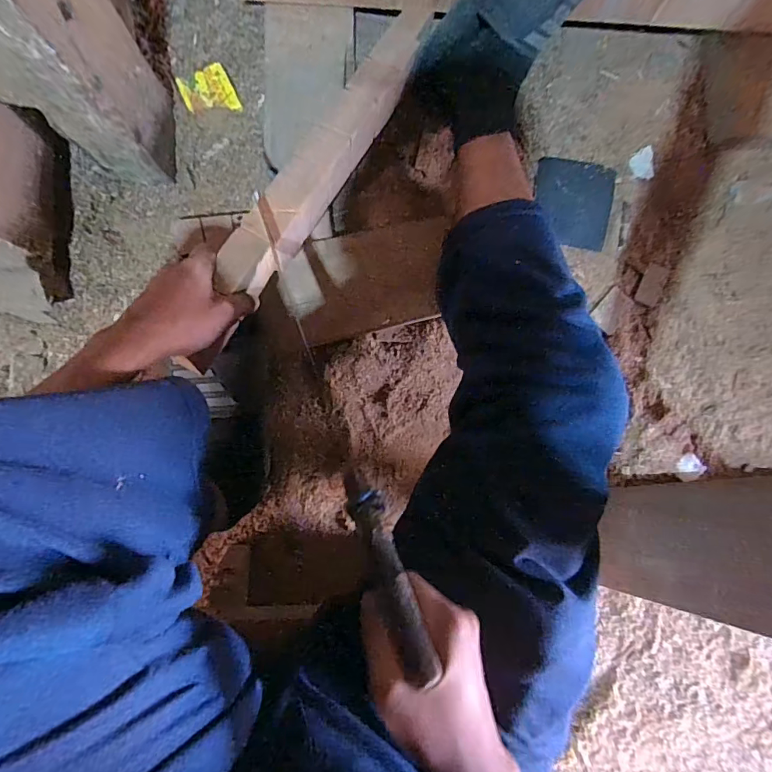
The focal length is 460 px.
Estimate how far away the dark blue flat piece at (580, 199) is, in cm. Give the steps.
Edges: (576, 160), (576, 248)
Actual size ~ 12.2 cm
Apparent size = 248 - 160 = 88 px
Distance from the camera = focal length * actual size / apparent size = 460 * 12.2 / 88 = 63.8 cm
